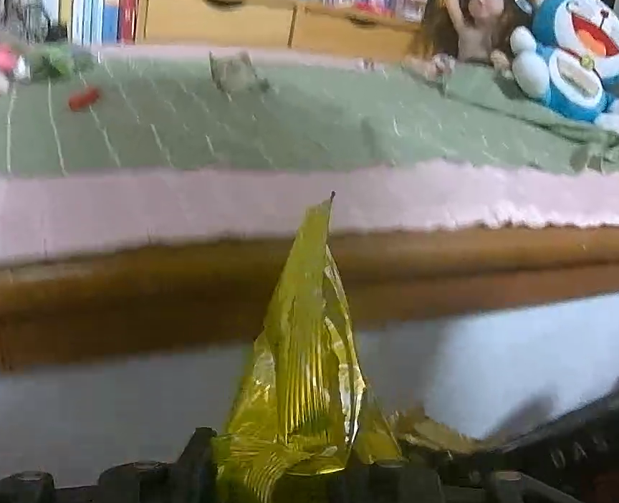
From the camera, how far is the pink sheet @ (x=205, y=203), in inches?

Approximately 10.3 inches.

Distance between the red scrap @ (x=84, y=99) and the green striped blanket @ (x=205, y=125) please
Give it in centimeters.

Straight line: 10.2 centimeters.

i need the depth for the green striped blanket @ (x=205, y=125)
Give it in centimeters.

Roughly 36.1 centimeters from the viewpoint.

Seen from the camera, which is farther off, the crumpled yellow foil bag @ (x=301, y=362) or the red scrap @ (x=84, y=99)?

That would be the red scrap.

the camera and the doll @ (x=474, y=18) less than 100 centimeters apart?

yes

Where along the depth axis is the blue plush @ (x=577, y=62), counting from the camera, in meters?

I'd say 0.687 meters.

